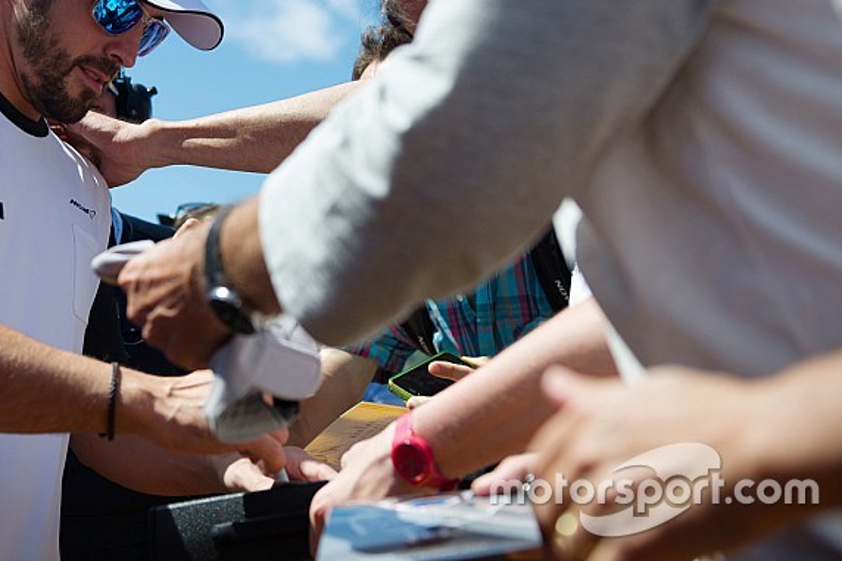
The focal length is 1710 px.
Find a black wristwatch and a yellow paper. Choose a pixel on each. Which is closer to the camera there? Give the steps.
Black wristwatch: at (220, 283), depth: about 120.3 cm
Yellow paper: at (352, 430), depth: about 223.7 cm
Depths: 120.3 < 223.7
Closer: black wristwatch
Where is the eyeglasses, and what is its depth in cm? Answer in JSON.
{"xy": [119, 9], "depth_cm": 198.2}
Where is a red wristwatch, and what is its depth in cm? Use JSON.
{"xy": [415, 457], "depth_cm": 140.3}
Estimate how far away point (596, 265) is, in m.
1.159
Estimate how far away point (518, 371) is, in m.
1.390
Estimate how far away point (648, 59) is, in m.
1.090
